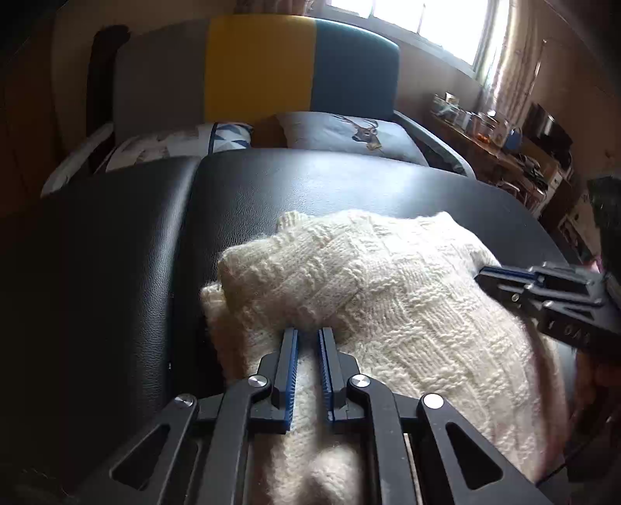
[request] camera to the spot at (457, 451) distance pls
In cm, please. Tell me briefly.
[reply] The estimated depth of the spot at (457, 451) from the camera is 4.8 cm.
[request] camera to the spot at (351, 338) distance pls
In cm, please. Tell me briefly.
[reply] The estimated depth of the spot at (351, 338) from the camera is 12.5 cm.
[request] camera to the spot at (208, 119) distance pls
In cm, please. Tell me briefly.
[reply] The estimated depth of the spot at (208, 119) from the camera is 71.1 cm.
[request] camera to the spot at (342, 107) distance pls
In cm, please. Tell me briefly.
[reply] The estimated depth of the spot at (342, 107) from the camera is 81.3 cm.
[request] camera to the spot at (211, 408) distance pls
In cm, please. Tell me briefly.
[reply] The estimated depth of the spot at (211, 408) from the camera is 6.9 cm.
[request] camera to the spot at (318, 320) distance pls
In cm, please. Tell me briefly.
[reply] The estimated depth of the spot at (318, 320) from the camera is 12.8 cm.
